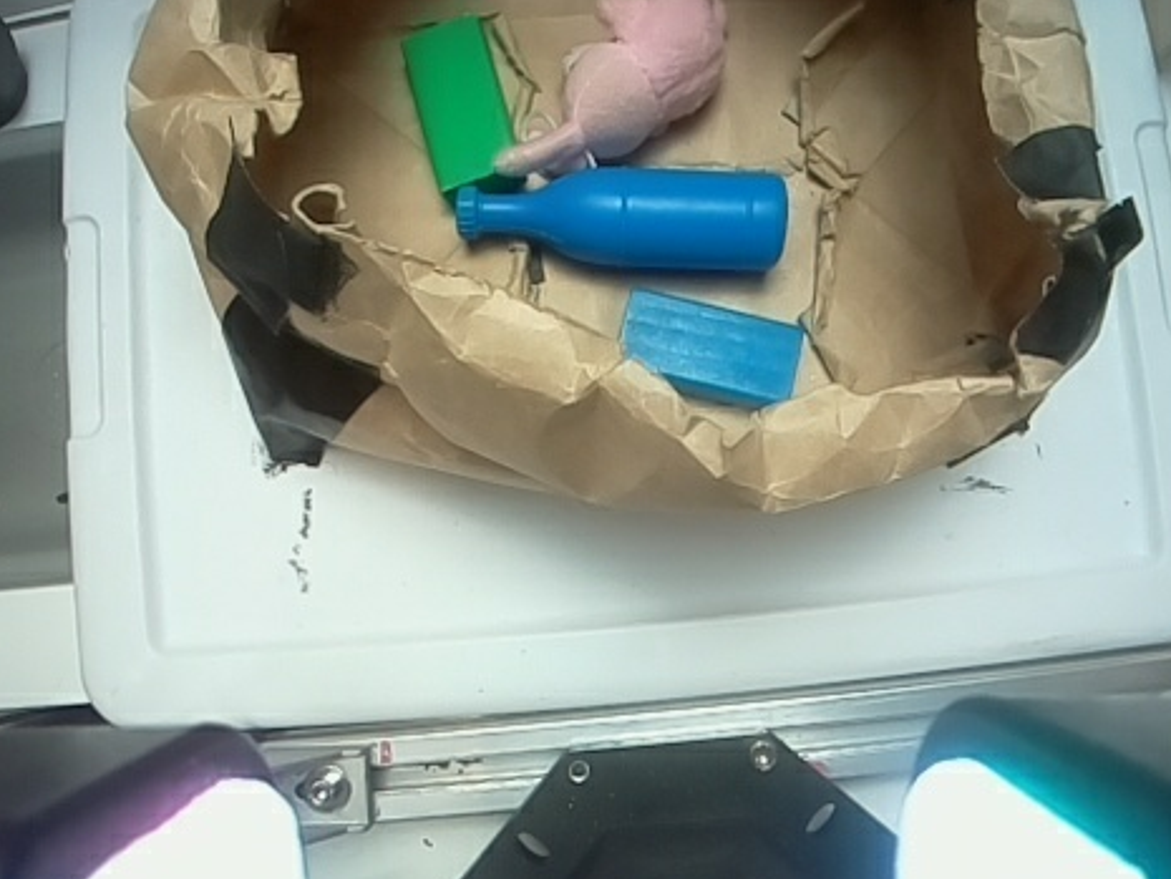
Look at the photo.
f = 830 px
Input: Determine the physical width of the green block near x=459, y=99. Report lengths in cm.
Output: 3.2 cm
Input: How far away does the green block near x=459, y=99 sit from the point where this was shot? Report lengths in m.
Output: 0.298 m
